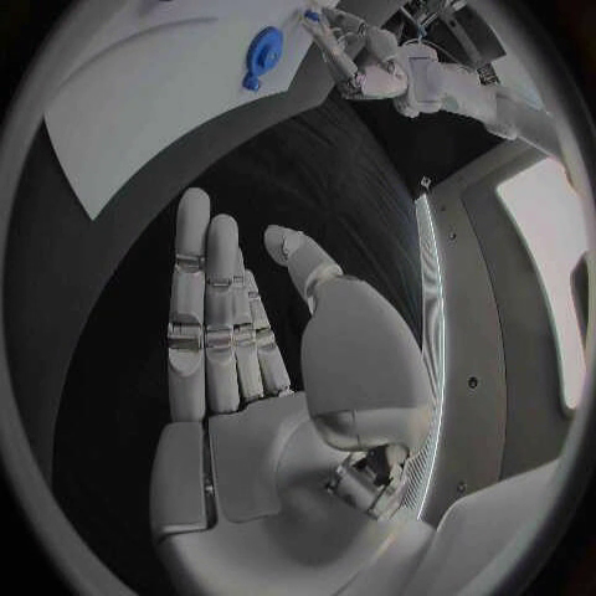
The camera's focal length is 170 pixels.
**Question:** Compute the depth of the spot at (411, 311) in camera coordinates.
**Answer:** It's 136.9 cm away.

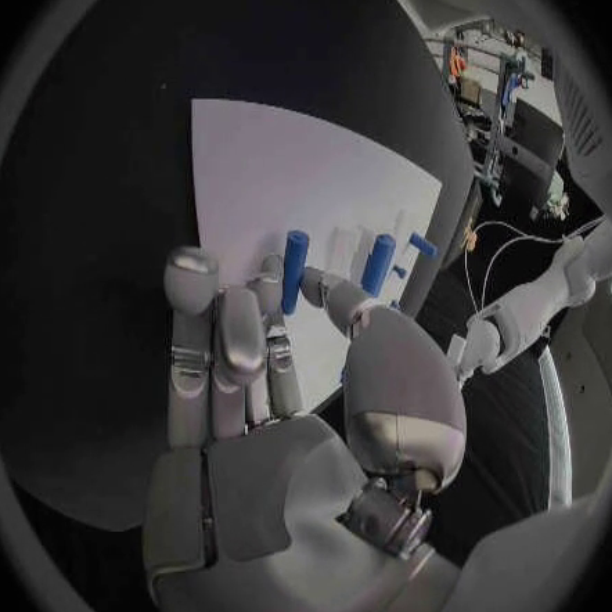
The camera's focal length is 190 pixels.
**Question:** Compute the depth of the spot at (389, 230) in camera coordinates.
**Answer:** It's 21.4 cm away.

